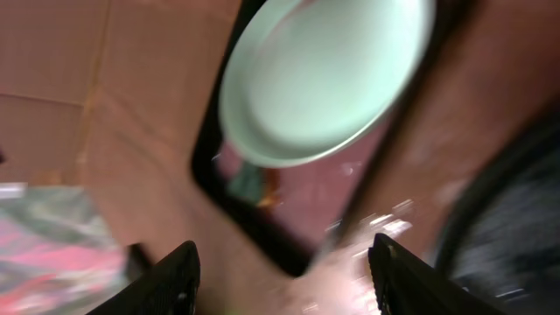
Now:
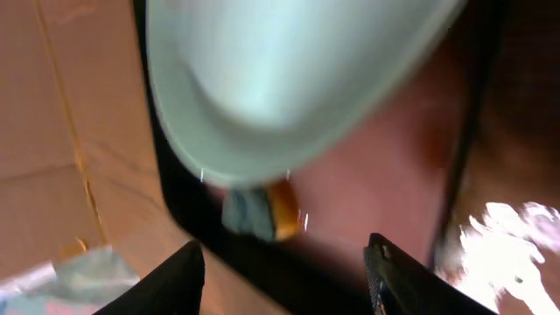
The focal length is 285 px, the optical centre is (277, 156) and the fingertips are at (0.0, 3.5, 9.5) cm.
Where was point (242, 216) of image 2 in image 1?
[243, 186]
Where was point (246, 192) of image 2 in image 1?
[253, 173]
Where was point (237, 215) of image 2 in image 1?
[240, 185]
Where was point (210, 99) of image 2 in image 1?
[253, 116]
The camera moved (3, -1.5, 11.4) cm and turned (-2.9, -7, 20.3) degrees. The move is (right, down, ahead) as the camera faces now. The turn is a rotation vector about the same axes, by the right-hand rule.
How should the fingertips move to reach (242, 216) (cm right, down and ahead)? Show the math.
Same point in image 1: (243, 186)
Lens distortion: small
With the camera's turn undone = (243, 186) rotated by (2.9, 7, -20.3) degrees = (287, 175)
Shift in x = 287 - 242 = 45 px
Pixels from centre = 287 - 277 = 10 px
Depth = (focal length * move right - pixels from centre * move ahead) / shift = (285 * 3 - 10 * 11.4) / 45 = (855 - 114) / 45 = 741 / 45 = 16.5 cm
Right of the camera = (x - centre x) * depth / focal length = (242 - 277) * 16.5 / 285 = -2.0 cm
Down from the camera = (y - centre y) * depth / focal length = (216 - 156) * 16.5 / 285 = 3.5 cm
From the fingertips = (right, down, depth) - fingertips = (-2.0, 3.5, 16.5) - (0.0, 3.5, 9.5) = (-2.0, 0.0, 7.0) cm
Would the fingertips close on that exact spot? no
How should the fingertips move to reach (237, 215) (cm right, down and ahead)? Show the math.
Same point in image 1: (240, 185)
Lens distortion: small
With the camera's turn undone = (240, 185) rotated by (2.9, 7, -20.3) degrees = (284, 175)
Shift in x = 284 - 237 = 47 px
Pixels from centre = 284 - 277 = 7 px
Depth = (focal length * move right - pixels from centre * move ahead) / shift = (285 * 3 - 7 * 11.4) / 47 = (855 - 79.8) / 47 = 775.2 / 47 = 16.5 cm
Right of the camera = (x - centre x) * depth / focal length = (237 - 277) * 16.5 / 285 = -2.3 cm
Down from the camera = (y - centre y) * depth / focal length = (215 - 156) * 16.5 / 285 = 3.4 cm
From the fingertips = (right, down, depth) - fingertips = (-2.3, 3.4, 16.5) - (0.0, 3.5, 9.5) = (-2.3, -0.1, 7.0) cm
Would the fingertips close on that exact spot? no
